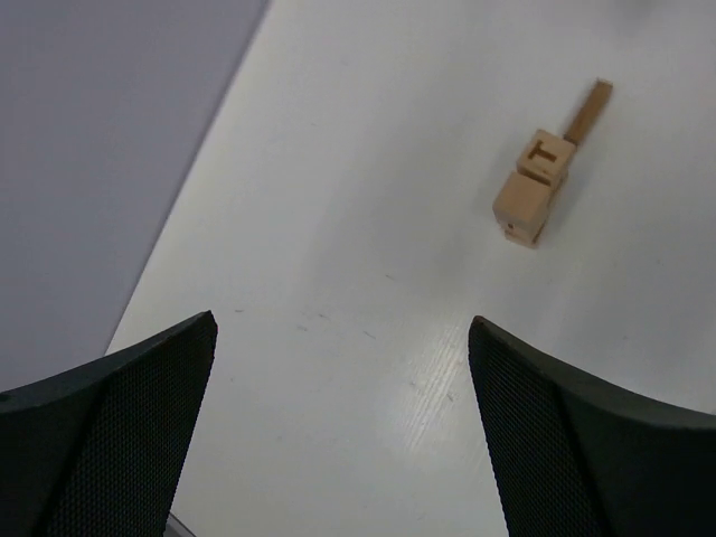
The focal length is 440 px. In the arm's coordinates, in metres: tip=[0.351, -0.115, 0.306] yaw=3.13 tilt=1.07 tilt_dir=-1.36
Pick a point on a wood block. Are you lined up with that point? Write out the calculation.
Wood block: at (600, 94)
Going straight down, the gripper lands at: (466, 332)
Gap right in the picture ≈ 0.125 m
Gap up in the picture ≈ 0.210 m
Picture right, in the arm's axes = (cos(yaw), sin(yaw)) = (cos(3.13), sin(3.13)) = (-1.000, 0.012)
Picture up, in the arm's axes = (-sin(yaw), cos(yaw)) = (-0.012, -1.000)
Move = gap right * picture right + gap up * picture up = 0.125 * (-1.000, 0.012) + 0.210 * (-0.012, -1.000) = (-0.128, -0.208) m
New position = tip + move = (0.351, -0.115) + (-0.128, -0.208) = (0.223, -0.323) m
Distance to move = sqrt((-0.128)^2 + (-0.208)^2) = 0.244 m
Lined up (within 0.02 m)? 0.244 >= 0.02, so no
